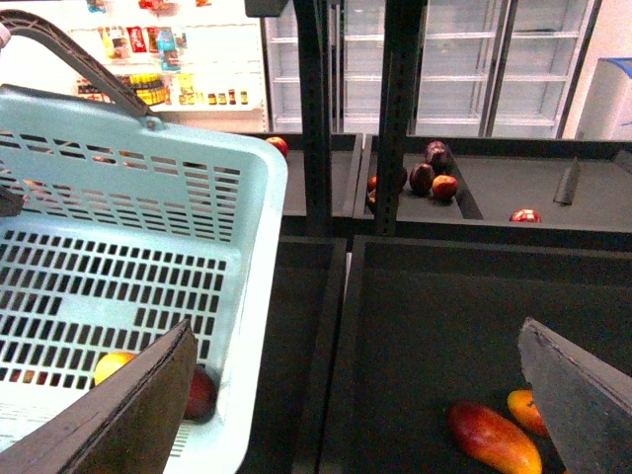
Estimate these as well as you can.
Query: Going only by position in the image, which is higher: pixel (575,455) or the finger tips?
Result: In the image, the finger tips appear higher than pixel (575,455).
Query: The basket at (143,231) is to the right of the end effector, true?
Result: no
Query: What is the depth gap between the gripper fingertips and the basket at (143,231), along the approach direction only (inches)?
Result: Estimated 13.8 inches.
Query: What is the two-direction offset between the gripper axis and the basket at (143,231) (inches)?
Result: Go 8.8 inches to the left and 6.4 inches down.
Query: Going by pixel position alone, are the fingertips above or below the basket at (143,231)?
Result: In the picture, the fingertips are below the basket at (143,231).
